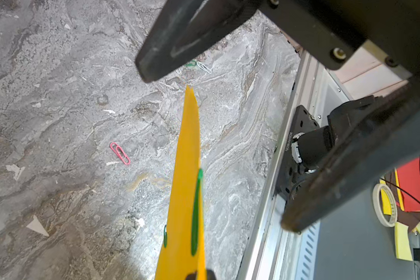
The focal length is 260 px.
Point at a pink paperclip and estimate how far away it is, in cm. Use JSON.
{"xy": [120, 153], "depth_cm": 27.8}
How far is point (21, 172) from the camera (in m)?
0.222
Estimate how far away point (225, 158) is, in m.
0.364
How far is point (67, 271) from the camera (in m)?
0.221
